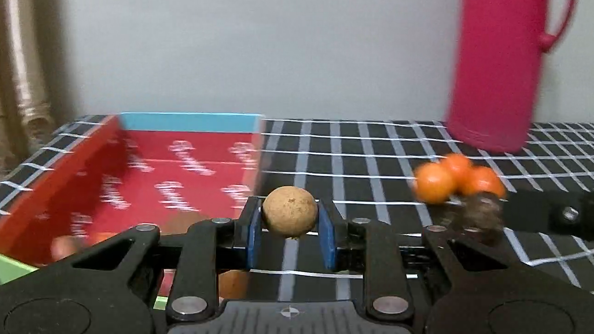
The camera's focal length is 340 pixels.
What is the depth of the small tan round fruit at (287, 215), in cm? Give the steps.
Physical span ≈ 2.1 cm
Endpoints: (280, 234), (299, 188)
Span in pixels = √((299 − 280)² + (234 − 188)²) = 50 px
Depth = focal length × physical span ÷ span in pixels = 340 × 2.1 ÷ 50 = 14.3 cm
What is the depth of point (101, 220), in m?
0.27
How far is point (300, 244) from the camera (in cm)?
25.9
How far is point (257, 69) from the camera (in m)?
0.52
